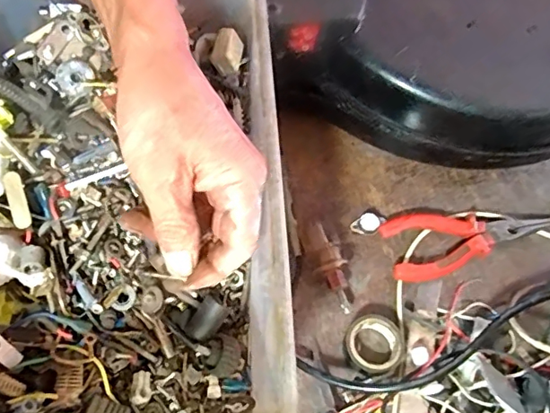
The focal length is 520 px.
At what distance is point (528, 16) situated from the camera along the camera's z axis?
0.43 m

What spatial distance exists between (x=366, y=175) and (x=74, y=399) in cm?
30.3

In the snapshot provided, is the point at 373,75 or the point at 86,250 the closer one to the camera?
the point at 86,250

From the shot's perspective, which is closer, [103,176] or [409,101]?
[103,176]

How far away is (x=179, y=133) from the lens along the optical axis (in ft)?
0.89

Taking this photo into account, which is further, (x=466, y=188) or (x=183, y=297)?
(x=466, y=188)

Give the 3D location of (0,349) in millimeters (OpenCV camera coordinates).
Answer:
(-163, 85, 301)

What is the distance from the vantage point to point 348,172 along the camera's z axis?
18.91 inches

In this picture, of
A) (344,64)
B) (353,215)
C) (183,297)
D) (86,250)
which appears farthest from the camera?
(353,215)

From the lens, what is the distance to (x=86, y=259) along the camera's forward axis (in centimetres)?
32.9

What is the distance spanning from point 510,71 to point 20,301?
39.1cm

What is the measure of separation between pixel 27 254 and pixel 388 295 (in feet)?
0.90

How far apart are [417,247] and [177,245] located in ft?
0.78

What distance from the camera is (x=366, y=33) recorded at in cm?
41.0

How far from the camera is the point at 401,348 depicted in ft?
1.29

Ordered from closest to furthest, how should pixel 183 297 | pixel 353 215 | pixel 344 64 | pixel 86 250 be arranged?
pixel 86 250, pixel 183 297, pixel 344 64, pixel 353 215

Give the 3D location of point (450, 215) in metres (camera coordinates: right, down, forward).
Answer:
(0.150, 0.008, 0.449)

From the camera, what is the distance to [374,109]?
1.382 ft

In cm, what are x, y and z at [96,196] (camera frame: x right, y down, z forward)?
(-11.7, -0.7, 33.6)

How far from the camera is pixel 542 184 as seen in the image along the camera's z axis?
482 millimetres

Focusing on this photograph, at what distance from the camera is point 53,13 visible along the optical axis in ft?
1.13

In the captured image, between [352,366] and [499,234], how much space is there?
6.71 inches

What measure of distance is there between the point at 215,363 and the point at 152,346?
4.6 cm
